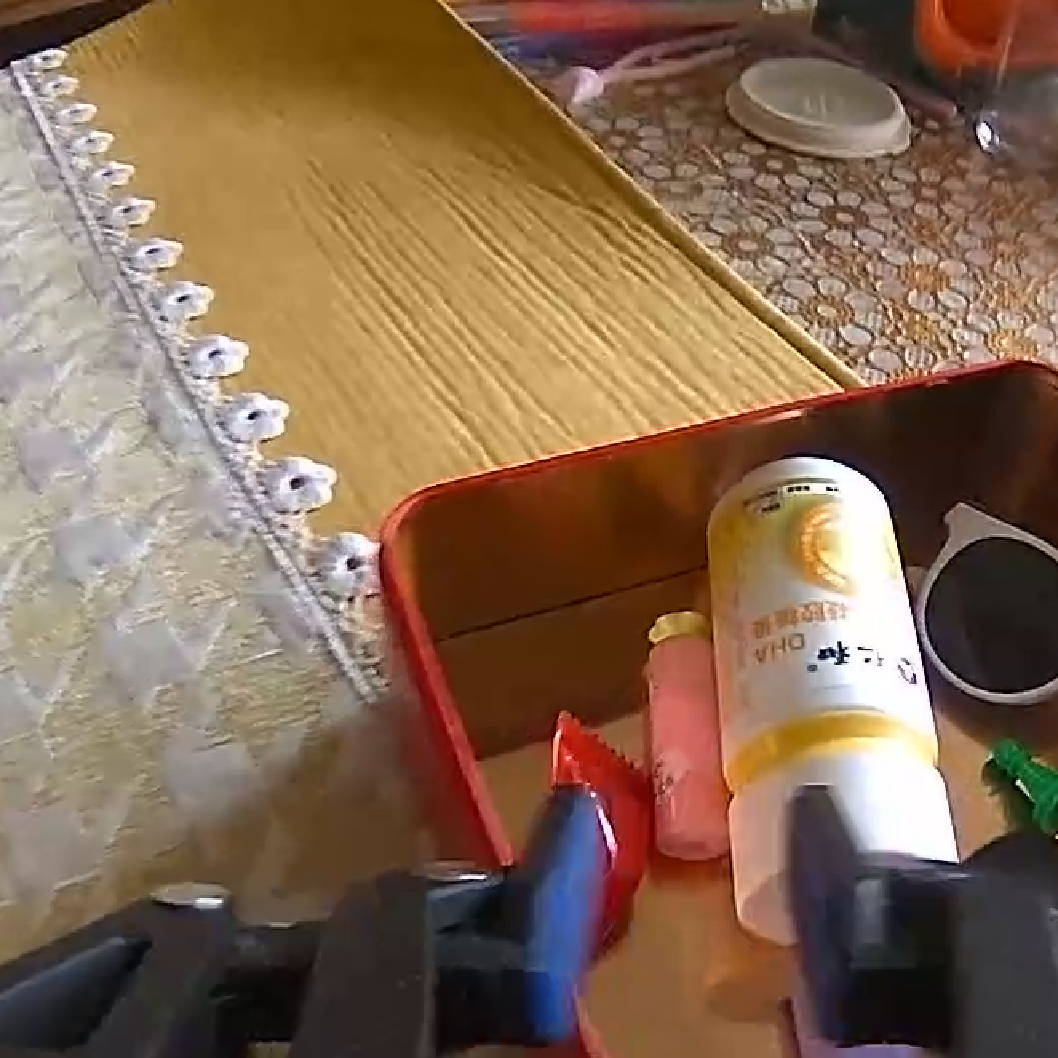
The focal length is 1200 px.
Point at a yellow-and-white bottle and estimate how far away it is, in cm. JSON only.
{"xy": [815, 635], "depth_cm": 24.5}
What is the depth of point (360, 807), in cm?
26.1
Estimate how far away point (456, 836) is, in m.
0.229
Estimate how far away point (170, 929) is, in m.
0.087
